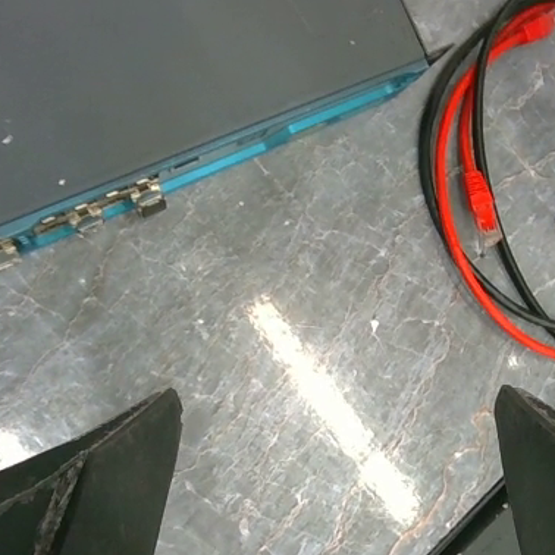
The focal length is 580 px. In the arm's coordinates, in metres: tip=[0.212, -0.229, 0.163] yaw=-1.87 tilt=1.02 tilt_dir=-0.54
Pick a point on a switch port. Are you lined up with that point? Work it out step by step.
Switch port: pixel (78, 219)
Spot straight below the gripper: (233, 396)
Error right in the picture ≈ -0.074 m
Error up in the picture ≈ 0.079 m
Picture right, in the arm's axes = (cos(yaw), sin(yaw)) = (cos(-1.87), sin(-1.87)) = (-0.295, -0.956)
Picture up, in the arm's axes = (-sin(yaw), cos(yaw)) = (0.956, -0.295)
Move = error right × picture right + error up × picture up = -0.074 × (-0.295, -0.956) + 0.079 × (0.956, -0.295) = (0.097, 0.047) m
Goal = tip + move = (0.212, -0.229) + (0.097, 0.047) = (0.309, -0.182) m
Distance to move = √(0.097² + 0.047²) = 0.108 m
Lined up (within 0.02 m)? 0.108 ≥ 0.02, so no
